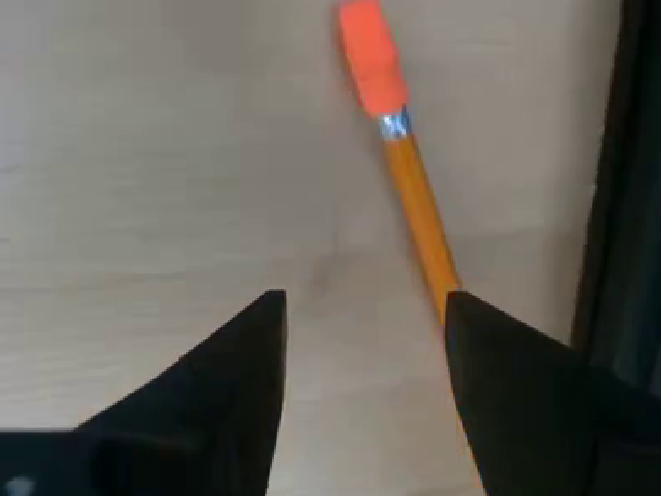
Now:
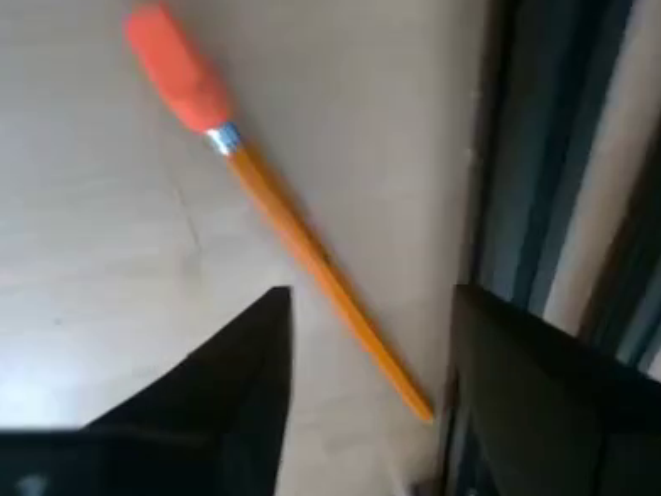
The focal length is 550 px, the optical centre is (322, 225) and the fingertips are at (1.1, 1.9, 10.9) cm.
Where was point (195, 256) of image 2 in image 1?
[330, 266]
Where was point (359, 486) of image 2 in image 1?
out of view
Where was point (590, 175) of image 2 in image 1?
out of view
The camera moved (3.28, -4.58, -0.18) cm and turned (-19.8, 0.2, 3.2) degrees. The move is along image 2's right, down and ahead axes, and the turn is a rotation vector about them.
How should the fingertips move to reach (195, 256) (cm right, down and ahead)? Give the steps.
In image 1: (330, 266)
Lens distortion: small
Corrected for the turn = (330, 266) rotated by (19.8, -0.2, -3.2) degrees = (325, 72)
Parallax in y = 72 − 256 = -184 px
Pixels from centre = 72 − 225 = -153 px
Depth = (focal length × move down − pixels from centre × move ahead) ÷ parallax = (550 × (-4.58) − (-153) × (-0.18)) ÷ (-184) = (-2519 − 27.54) ÷ (-184) = -2546.54 ÷ (-184) = 13.8 cm
Right of the camera = (x − centre x) × depth ÷ focal length = (195 − 322) × 13.8 ÷ 550 = -3.2 cm
Down from the camera = (y − centre y) × depth ÷ focal length = (256 − 225) × 13.8 ÷ 550 = 0.8 cm
Offset = (right, down, depth) − fingertips = (-3.2, 0.8, 13.8) − (1.1, 1.9, 10.9) = (-4.3, -1.1, 2.9) cm
If I closed now, would that point be between the fingertips? no
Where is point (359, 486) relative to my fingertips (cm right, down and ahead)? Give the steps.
In image 1: out of view, so can't triangulate
Depth ≈ 24.7 cm
Right of the camera = (x − centre x) × depth ÷ focal length = (359 − 322) × 24.7 ÷ 550 = 1.7 cm
Down from the camera = (y − centre y) × depth ÷ focal length = (486 − 225) × 24.7 ÷ 550 = 11.7 cm
Offset = (right, down, depth) − fingertips = (1.7, 11.7, 24.7) − (1.1, 1.9, 10.9) = (0.6, 9.8, 13.8) cm
If I closed now, would that point be between the fingertips? no
